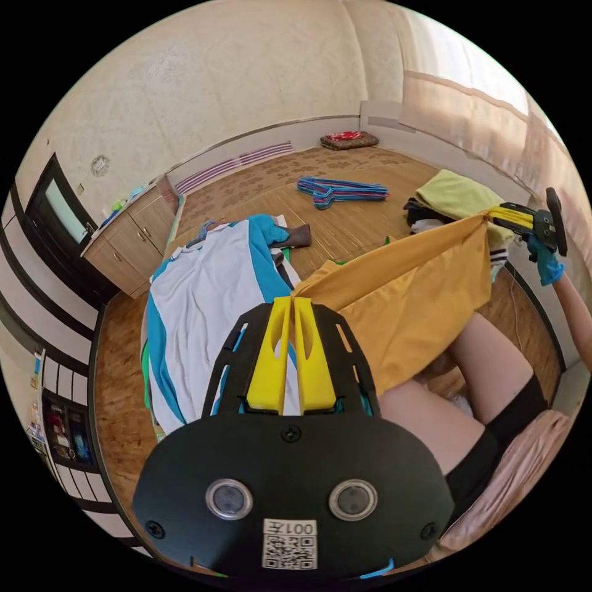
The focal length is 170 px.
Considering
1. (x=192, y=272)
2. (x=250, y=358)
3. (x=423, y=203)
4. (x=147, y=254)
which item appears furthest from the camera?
(x=147, y=254)

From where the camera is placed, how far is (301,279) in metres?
0.487

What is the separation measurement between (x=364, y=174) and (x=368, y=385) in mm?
1230

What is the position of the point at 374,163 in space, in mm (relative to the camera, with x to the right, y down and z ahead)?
(586, -1037, 1011)

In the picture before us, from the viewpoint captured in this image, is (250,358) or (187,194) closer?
(250,358)

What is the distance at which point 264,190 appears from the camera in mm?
951

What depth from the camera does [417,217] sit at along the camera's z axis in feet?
1.602

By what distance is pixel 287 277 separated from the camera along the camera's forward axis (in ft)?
1.486

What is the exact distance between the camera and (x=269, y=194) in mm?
889

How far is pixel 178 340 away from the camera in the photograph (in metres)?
0.391

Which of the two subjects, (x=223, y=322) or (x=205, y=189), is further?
(x=205, y=189)

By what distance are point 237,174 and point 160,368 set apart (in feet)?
5.689

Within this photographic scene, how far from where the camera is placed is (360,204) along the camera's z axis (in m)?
0.673

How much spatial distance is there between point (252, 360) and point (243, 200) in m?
1.099

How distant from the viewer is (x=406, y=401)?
0.257 metres

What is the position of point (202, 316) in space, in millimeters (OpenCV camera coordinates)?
(-263, 50, 432)

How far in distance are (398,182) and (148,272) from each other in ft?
7.467

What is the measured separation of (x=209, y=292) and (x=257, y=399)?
485 mm

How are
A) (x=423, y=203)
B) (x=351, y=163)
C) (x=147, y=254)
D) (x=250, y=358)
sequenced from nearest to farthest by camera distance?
(x=250, y=358), (x=423, y=203), (x=351, y=163), (x=147, y=254)

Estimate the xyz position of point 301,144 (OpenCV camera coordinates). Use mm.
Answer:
(36, -1680, 1440)

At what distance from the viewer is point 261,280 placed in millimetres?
434

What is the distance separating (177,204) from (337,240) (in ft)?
5.373

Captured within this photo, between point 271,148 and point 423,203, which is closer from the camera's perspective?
point 423,203
